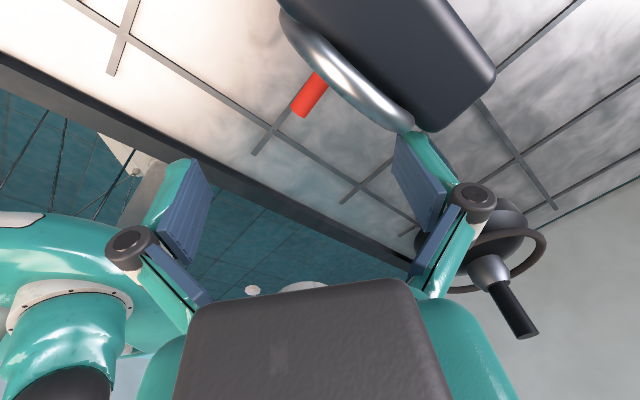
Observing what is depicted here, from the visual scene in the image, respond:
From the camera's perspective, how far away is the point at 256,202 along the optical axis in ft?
1.44

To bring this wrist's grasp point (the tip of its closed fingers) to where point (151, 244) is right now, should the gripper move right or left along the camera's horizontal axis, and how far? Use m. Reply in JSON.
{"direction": "left", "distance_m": 0.047}

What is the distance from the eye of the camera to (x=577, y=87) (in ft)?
1.22

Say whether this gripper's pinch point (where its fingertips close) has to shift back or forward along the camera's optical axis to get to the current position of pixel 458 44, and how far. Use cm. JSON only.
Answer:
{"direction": "back", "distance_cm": 4.2}

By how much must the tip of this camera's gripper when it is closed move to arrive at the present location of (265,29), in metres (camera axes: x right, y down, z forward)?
(-0.048, -0.164, 0.147)

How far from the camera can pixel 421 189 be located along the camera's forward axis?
4.30 inches

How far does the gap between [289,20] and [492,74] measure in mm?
79

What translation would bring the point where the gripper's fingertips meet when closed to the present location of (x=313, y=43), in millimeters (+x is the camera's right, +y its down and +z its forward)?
(8, -33, -49)

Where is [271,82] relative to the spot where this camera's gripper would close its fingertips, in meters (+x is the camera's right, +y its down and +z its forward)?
(-0.049, -0.125, 0.186)

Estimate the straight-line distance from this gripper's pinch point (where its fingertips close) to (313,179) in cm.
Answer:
30.2

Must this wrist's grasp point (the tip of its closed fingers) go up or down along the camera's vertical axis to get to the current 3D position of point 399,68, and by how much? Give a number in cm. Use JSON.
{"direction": "up", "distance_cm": 3.0}

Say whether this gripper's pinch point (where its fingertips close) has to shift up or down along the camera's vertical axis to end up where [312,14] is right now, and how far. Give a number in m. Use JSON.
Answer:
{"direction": "up", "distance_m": 0.040}

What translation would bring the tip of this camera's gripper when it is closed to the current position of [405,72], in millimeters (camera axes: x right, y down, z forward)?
(42, -29, -38)

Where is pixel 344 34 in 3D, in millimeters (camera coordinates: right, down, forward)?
(8, -55, 87)

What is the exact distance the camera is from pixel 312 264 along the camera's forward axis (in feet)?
7.23

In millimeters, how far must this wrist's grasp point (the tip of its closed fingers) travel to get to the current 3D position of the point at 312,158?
269

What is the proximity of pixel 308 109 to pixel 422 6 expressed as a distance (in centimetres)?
8.4

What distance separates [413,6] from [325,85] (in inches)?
2.78

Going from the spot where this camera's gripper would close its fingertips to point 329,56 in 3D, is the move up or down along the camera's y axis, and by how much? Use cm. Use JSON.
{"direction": "up", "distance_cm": 2.8}

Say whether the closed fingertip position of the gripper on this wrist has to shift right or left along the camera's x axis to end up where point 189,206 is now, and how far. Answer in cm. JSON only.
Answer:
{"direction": "left", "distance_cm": 4.6}
